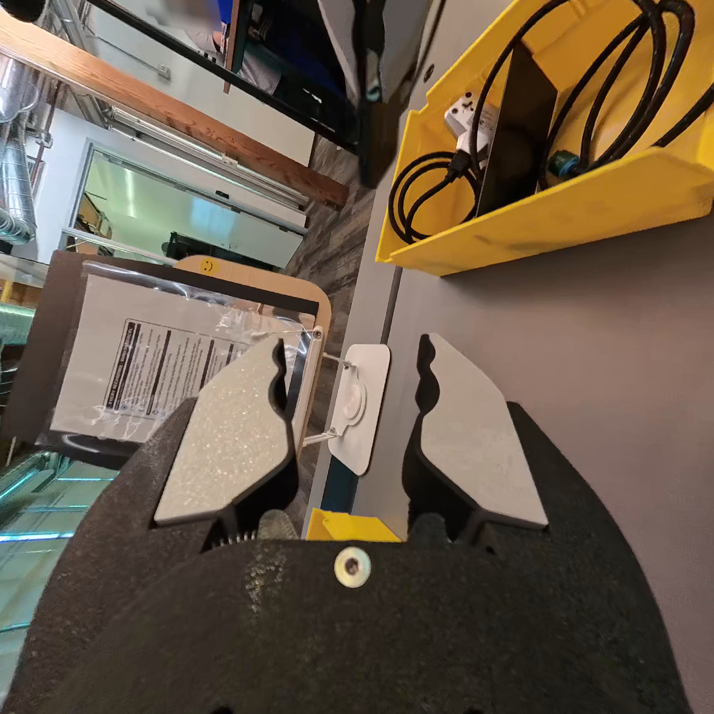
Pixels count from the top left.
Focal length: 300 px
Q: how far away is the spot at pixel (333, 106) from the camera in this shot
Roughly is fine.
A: 217 centimeters.
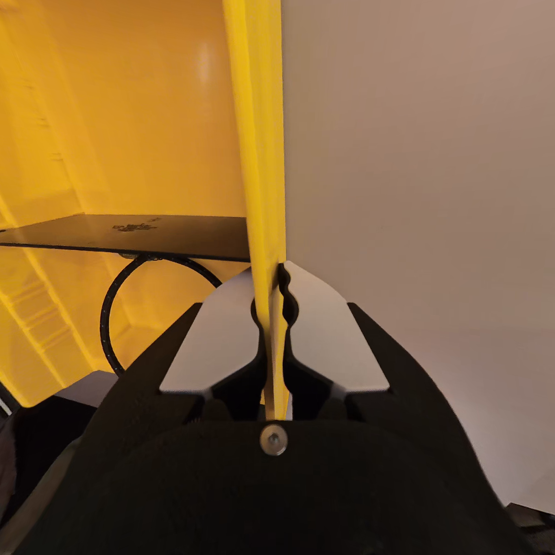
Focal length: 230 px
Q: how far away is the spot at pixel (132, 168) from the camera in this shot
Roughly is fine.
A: 18 centimeters.
